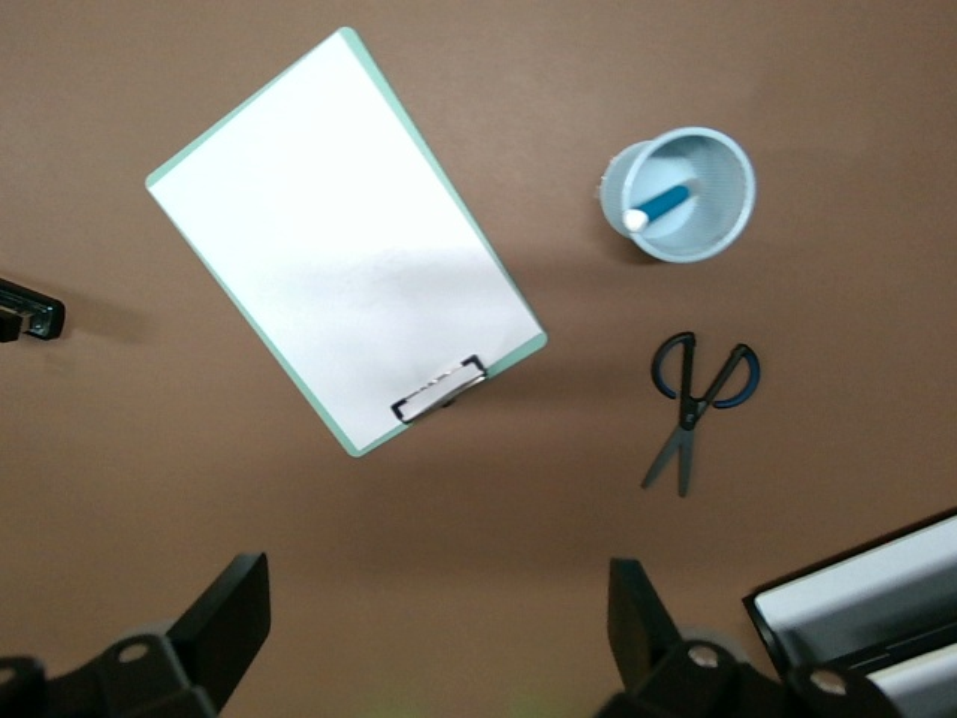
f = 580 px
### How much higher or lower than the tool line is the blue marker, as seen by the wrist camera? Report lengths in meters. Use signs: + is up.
0.128

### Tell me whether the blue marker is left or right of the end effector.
right

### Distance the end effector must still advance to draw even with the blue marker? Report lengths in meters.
0.232

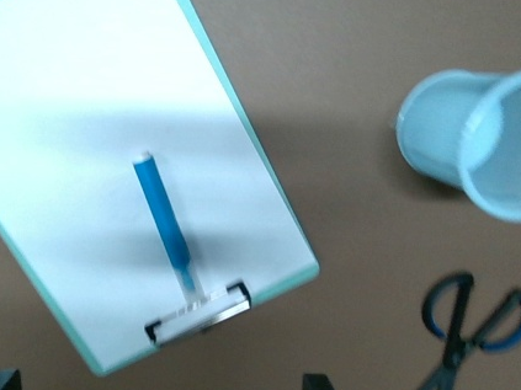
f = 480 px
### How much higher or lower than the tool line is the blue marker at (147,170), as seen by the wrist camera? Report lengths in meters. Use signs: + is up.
0.068

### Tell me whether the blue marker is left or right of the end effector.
left

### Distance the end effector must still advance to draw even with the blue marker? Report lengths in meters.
0.212

